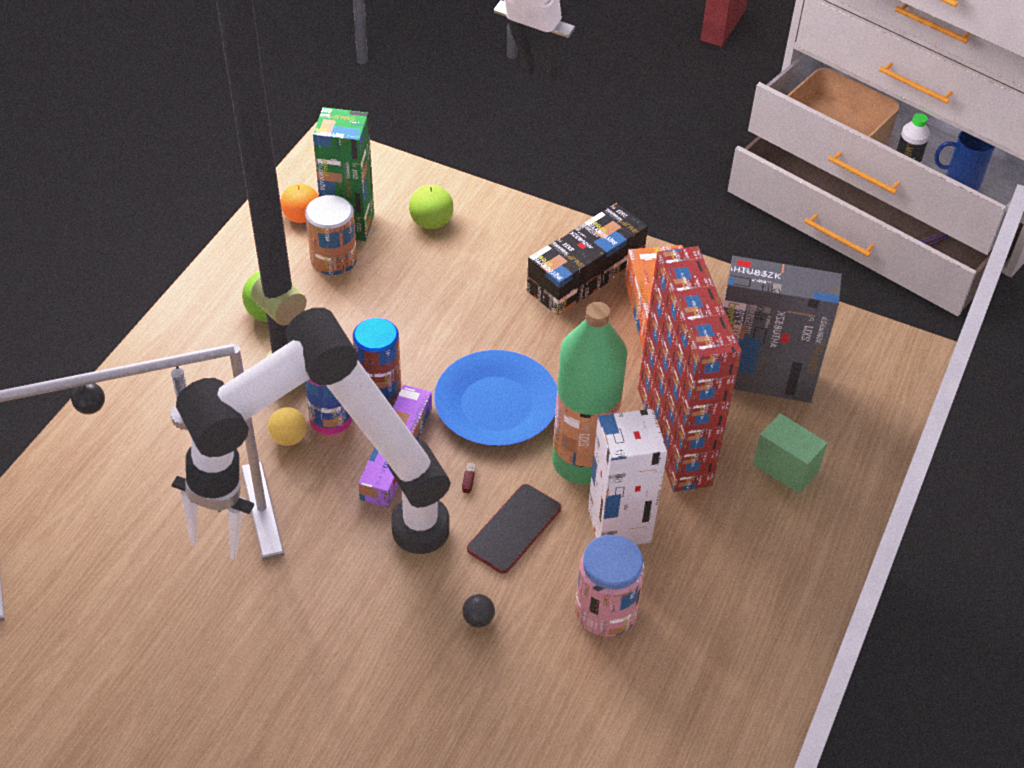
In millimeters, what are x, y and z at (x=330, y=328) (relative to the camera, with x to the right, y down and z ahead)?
(-201, -61, 1640)

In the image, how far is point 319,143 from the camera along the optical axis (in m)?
2.25

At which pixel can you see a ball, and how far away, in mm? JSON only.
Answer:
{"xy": [287, 426], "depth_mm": 2082}

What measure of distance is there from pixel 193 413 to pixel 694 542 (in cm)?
75.2

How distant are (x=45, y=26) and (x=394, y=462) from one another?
2429 millimetres

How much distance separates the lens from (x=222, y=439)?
1620 millimetres

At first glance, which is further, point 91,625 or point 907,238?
point 907,238

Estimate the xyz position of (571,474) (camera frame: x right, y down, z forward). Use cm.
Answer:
(8.3, 12.7, 207.9)

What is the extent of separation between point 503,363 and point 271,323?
35.4 centimetres

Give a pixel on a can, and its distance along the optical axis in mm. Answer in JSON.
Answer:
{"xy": [380, 354], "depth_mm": 2089}

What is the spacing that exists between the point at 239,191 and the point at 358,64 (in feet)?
1.76

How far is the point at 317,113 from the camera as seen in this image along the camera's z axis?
3.60 meters

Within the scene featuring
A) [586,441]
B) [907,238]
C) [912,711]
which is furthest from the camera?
[907,238]

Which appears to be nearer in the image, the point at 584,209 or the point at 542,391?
the point at 542,391

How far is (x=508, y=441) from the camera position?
6.932 ft

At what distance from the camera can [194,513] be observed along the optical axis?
1778 millimetres

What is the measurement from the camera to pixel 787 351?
212.7 centimetres

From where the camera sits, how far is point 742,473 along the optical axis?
2.11 m

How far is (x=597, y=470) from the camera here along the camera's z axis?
1961mm
